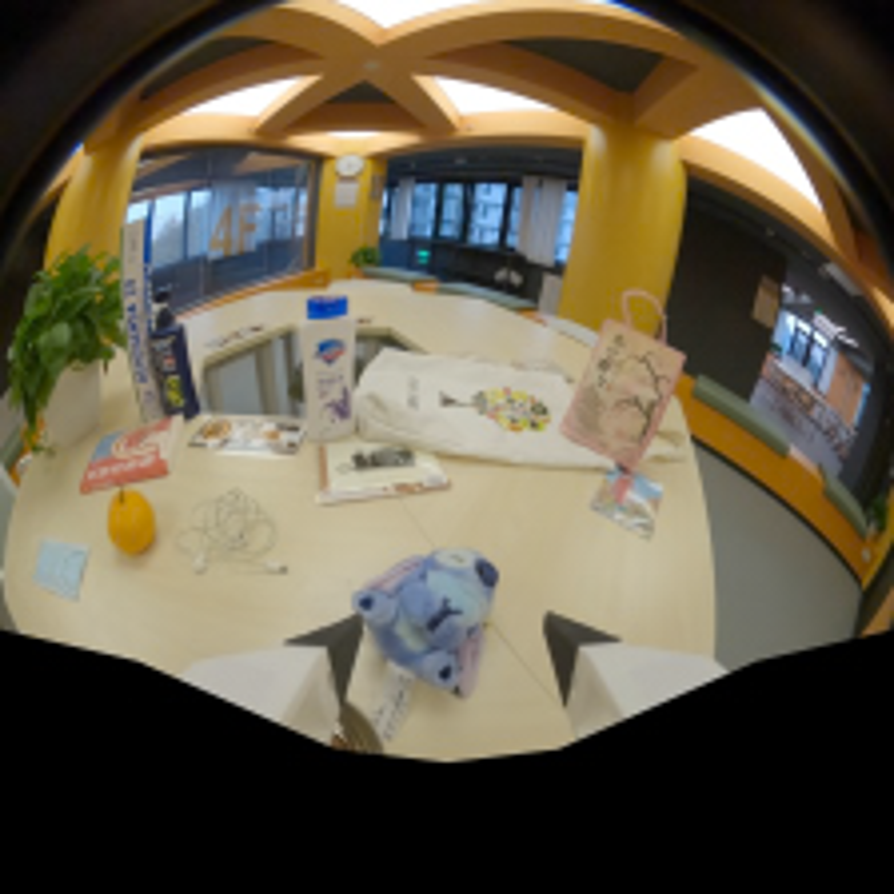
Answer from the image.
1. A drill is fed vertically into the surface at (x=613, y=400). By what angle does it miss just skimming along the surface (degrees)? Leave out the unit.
21
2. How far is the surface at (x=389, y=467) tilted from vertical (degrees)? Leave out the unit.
89
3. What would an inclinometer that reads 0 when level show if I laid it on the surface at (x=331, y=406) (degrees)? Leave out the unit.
87
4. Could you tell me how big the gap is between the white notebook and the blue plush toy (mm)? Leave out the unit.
140
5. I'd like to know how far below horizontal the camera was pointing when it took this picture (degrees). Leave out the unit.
35
